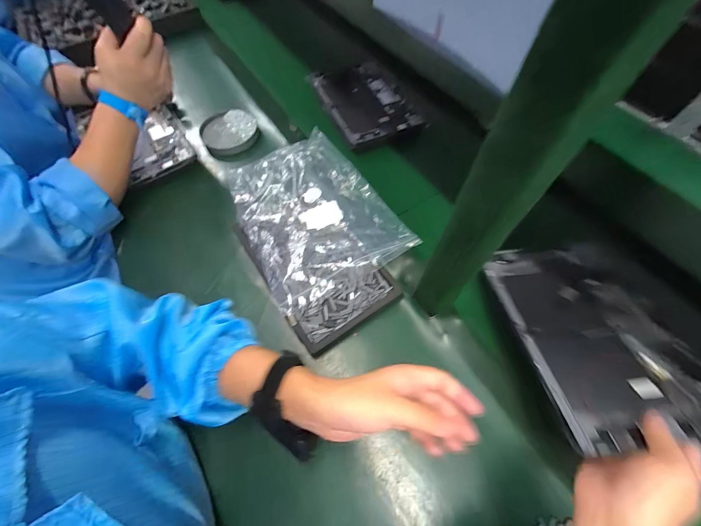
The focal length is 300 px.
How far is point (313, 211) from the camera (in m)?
0.478
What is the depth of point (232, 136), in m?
0.599
